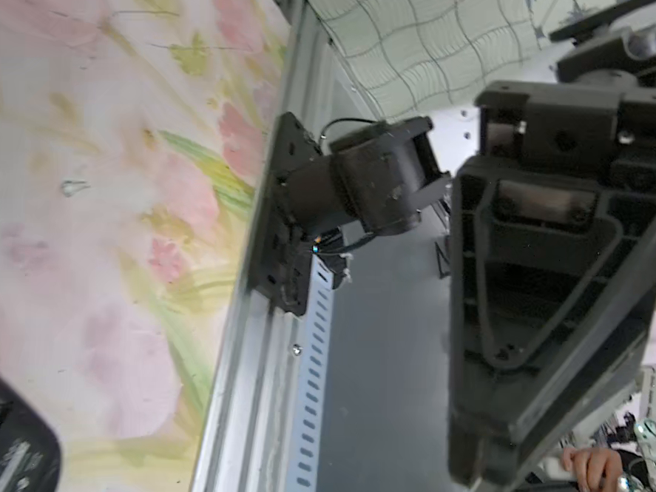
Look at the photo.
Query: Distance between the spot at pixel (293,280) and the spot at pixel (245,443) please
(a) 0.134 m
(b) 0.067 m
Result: (a)
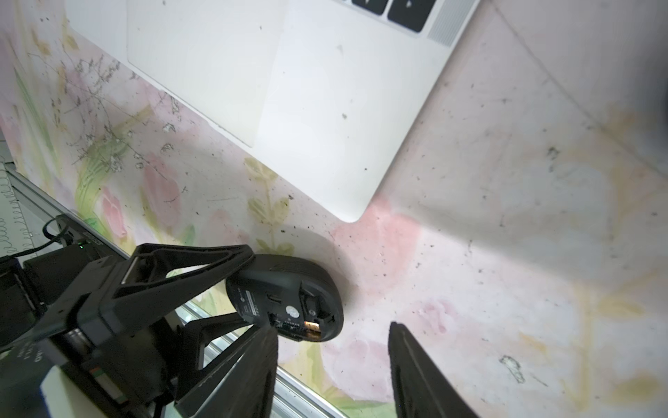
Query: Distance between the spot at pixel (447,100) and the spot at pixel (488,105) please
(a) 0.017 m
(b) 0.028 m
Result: (a)
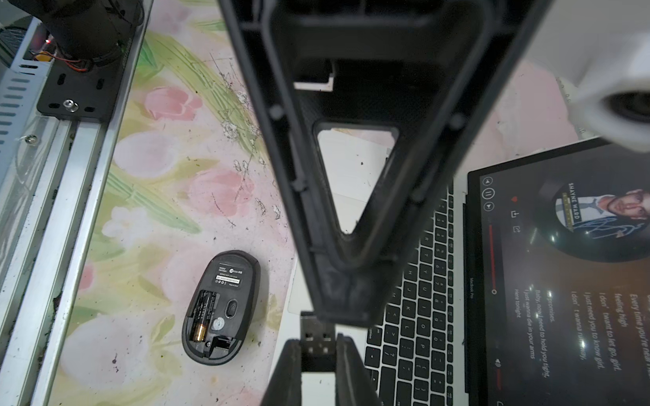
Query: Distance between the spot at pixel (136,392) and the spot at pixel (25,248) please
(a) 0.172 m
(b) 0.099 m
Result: (a)
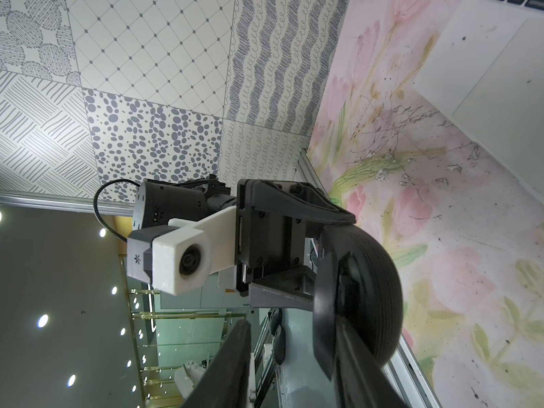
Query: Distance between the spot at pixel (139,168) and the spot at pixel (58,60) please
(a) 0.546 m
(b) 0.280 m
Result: (b)
